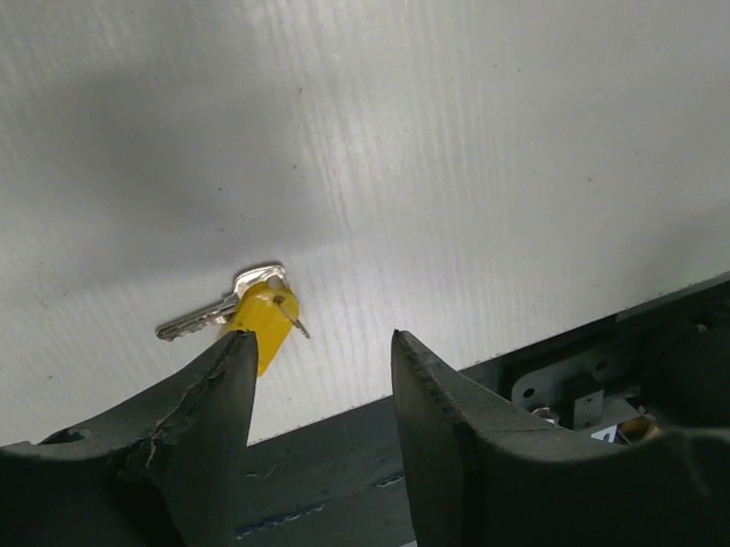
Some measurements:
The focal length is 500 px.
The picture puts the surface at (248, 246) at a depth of 16.9 centimeters.
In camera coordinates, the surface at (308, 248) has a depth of 17.7 centimeters.
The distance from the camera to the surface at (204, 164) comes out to 15.0 centimeters.
